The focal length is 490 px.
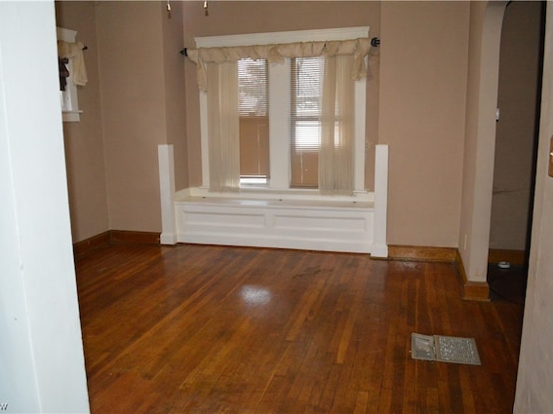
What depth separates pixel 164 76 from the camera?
5.13 meters

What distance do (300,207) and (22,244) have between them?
408 centimetres

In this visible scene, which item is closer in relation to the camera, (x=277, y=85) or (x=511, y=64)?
(x=511, y=64)

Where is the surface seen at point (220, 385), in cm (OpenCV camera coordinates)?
(-29, 92, 252)

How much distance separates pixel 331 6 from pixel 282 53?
0.68m

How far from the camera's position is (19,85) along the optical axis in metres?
1.03

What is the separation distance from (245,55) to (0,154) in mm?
4482

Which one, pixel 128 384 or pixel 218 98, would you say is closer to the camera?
pixel 128 384

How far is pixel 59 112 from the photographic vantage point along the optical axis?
1148mm

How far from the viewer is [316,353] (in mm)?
2874

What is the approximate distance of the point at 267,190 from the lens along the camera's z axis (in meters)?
5.54

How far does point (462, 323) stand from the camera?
3.27 metres

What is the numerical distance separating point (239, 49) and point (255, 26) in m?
0.31

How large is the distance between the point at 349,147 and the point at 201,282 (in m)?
2.11

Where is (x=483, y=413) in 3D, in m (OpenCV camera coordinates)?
(0.95, 0.95, 2.27)

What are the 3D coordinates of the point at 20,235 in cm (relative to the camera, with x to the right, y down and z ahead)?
(-56, 6, 107)

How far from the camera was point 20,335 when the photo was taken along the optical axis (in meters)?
1.11

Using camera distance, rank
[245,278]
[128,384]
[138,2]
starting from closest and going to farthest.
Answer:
1. [128,384]
2. [245,278]
3. [138,2]

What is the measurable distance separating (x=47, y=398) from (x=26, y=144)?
609mm

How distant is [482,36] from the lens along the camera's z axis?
11.2 ft

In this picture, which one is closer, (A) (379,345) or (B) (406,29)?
(A) (379,345)

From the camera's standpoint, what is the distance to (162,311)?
352 cm

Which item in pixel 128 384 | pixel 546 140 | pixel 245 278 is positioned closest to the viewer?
pixel 546 140
